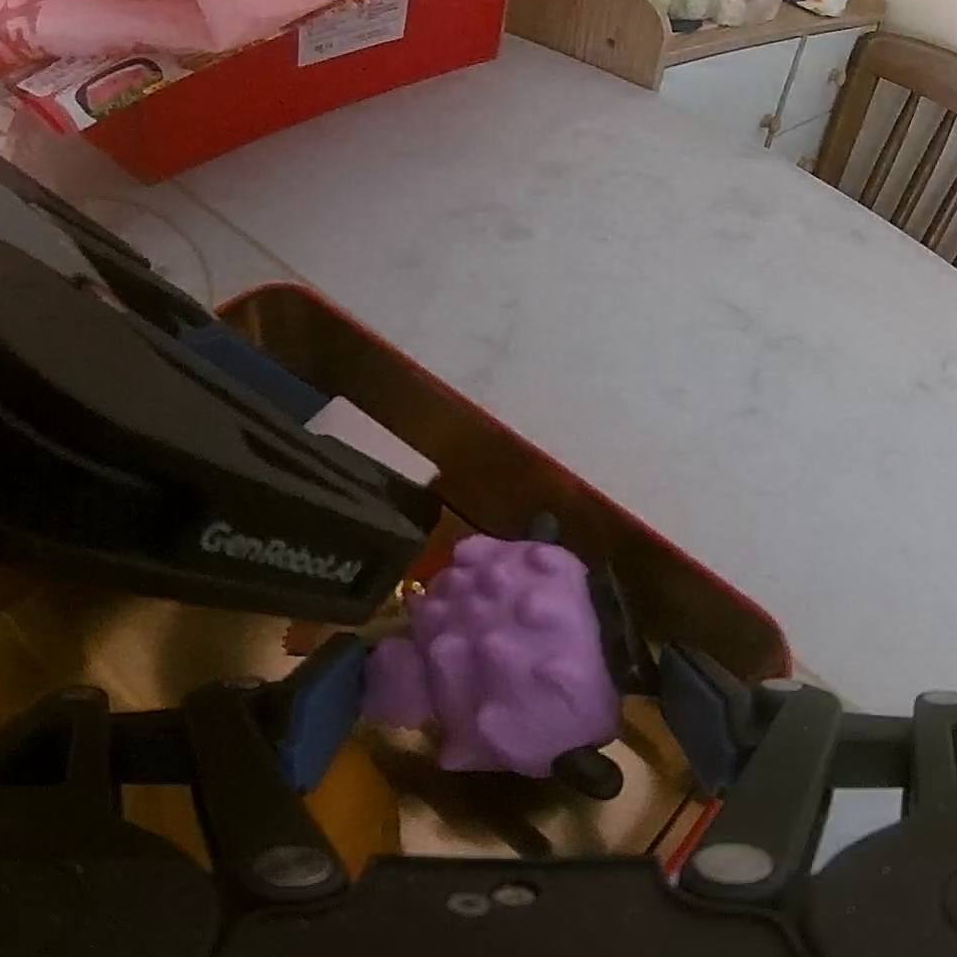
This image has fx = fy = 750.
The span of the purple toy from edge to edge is 4.1 cm.
